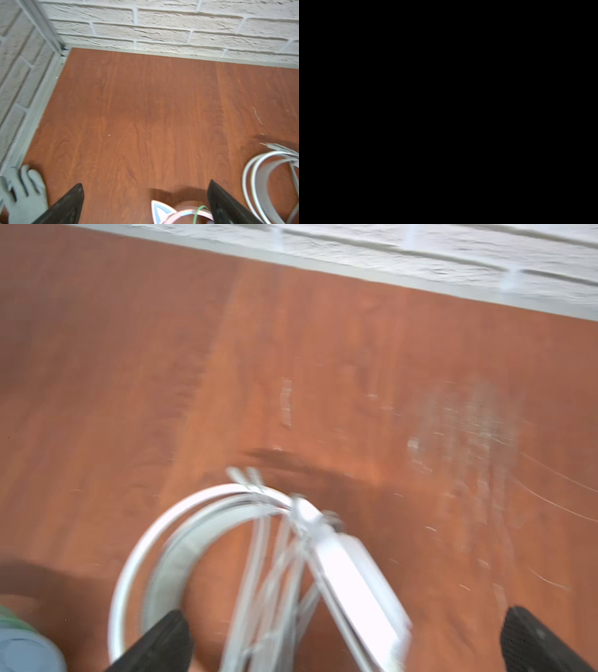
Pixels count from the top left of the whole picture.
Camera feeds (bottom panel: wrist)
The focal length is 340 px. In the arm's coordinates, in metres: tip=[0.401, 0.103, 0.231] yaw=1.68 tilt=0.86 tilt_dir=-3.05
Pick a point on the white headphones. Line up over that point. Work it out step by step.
White headphones: at (353, 589)
Where the gripper would land: (336, 604)
Error right in the picture ≈ 0.011 m
Error up in the picture ≈ 0.008 m
Picture right, in the arm's axes = (cos(yaw), sin(yaw)) = (cos(1.68), sin(1.68)) = (-0.109, 0.994)
Picture up, in the arm's axes = (-sin(yaw), cos(yaw)) = (-0.994, -0.109)
Move = error right * picture right + error up * picture up = 0.011 * (-0.109, 0.994) + 0.008 * (-0.994, -0.109) = (-0.009, 0.010) m
Target = tip + move = (0.401, 0.103) + (-0.009, 0.010) = (0.392, 0.113) m
Length of the move = sqrt((-0.009)^2 + 0.010^2) = 0.013 m
Lined up to begin with (within 0.02 m)? 0.013 < 0.02, so yes
